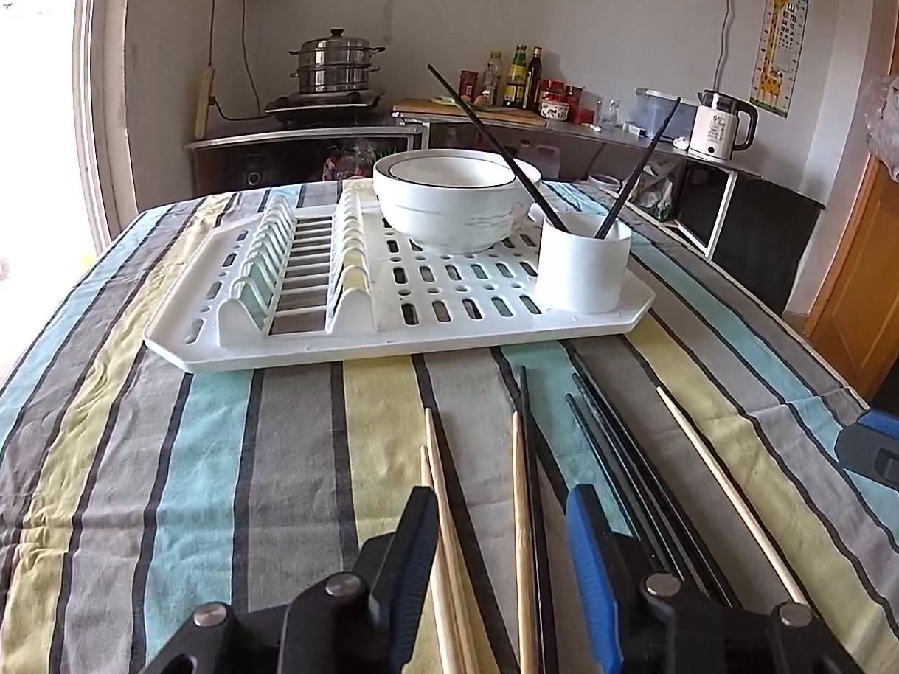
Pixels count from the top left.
**If this photo were rotated 90 degrees counterclockwise, would the kettle at x=717, y=118 be below or above the white cup at x=582, y=271? Answer in JSON.**
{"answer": "above"}

**Would a person facing the camera need to reach to their left to get the kettle at x=717, y=118? Answer in JSON.**
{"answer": "yes"}

**If the photo is trimmed a little at a time from the bottom, which of the kettle at x=717, y=118 or the white cup at x=582, y=271 gets cut off first? Answer in JSON.**
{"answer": "the white cup"}

